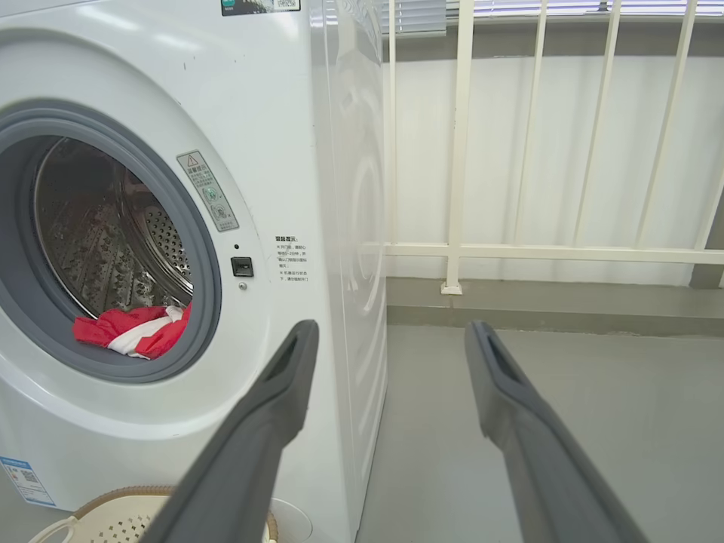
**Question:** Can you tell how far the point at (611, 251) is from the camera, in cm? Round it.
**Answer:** ~117cm.

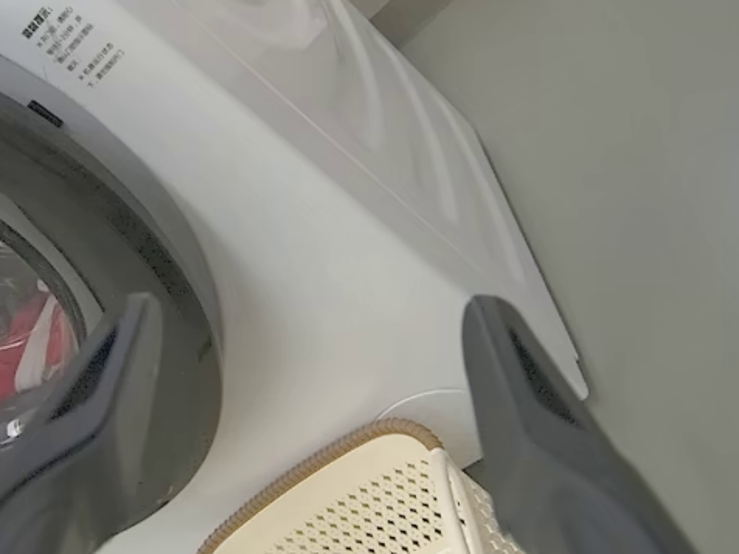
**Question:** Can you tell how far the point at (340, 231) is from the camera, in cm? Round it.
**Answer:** ~49cm.

